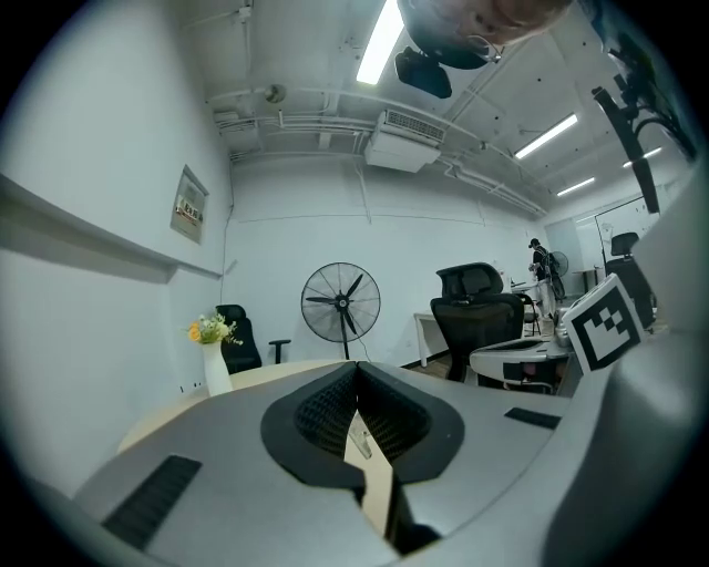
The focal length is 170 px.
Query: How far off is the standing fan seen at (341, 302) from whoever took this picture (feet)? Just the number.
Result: 5.4
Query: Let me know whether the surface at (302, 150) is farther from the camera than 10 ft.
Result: No
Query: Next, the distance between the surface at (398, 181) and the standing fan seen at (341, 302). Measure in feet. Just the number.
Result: 7.5
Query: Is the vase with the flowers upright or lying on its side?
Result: The vase is standing upright.
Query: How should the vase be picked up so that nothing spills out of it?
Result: Grip its body gently, keep it upright.
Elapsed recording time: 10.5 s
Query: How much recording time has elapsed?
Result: The elapsed recording time is 10.5 s.
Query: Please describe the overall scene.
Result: This is a wide fisheye view of a white-walled office or workshop with exposed pipes and strip lights on the ceiling. A gripper with dark textured fingers is in the foreground, with a table, a vase of flowers, black office chairs and a large black fan beyond it. Someone in dark clothing is standing in the background on the right.
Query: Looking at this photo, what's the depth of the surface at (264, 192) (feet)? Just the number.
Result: 6.4
